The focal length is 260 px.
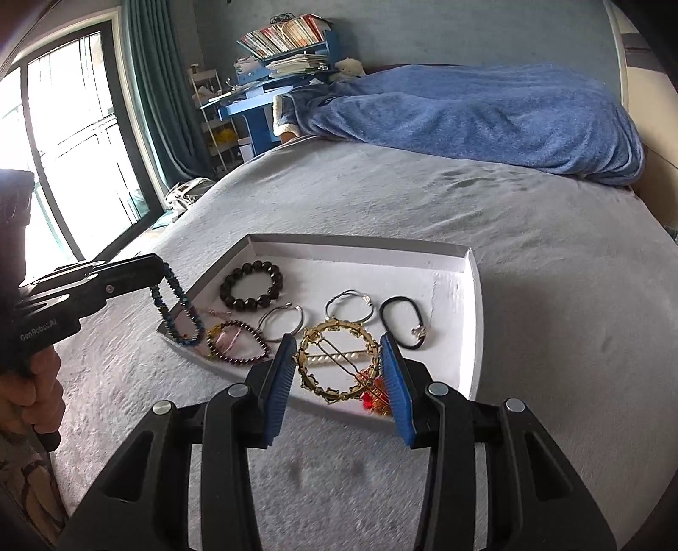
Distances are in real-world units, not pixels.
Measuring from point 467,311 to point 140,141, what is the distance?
2.207 meters

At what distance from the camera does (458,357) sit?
191mm

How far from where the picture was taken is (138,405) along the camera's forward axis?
0.191 meters

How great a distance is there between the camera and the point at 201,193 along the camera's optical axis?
1410 mm

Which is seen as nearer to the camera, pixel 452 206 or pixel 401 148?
pixel 452 206

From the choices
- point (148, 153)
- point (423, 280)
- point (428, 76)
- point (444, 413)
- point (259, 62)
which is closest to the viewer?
point (444, 413)

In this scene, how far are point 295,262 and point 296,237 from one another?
33 mm

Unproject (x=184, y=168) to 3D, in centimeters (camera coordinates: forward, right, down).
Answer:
(157.4, -112.2, -81.2)

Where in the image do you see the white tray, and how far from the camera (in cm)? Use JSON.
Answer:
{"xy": [475, 297], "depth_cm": 19.9}

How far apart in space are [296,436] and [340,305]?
13.6cm

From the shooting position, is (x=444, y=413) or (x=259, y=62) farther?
(x=259, y=62)

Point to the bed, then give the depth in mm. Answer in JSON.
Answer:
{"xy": [551, 276], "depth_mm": 241}

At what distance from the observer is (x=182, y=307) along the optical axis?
0.257 meters

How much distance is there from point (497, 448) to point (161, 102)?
218.5cm

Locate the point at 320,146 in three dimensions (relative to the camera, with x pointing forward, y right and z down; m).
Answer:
(0.834, -0.053, -0.462)

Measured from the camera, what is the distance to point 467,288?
233mm

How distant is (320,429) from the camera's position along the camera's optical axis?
0.169 meters

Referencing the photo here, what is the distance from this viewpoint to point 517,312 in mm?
216

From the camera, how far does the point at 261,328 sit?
0.836 ft

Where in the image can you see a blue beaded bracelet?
[178, 305]
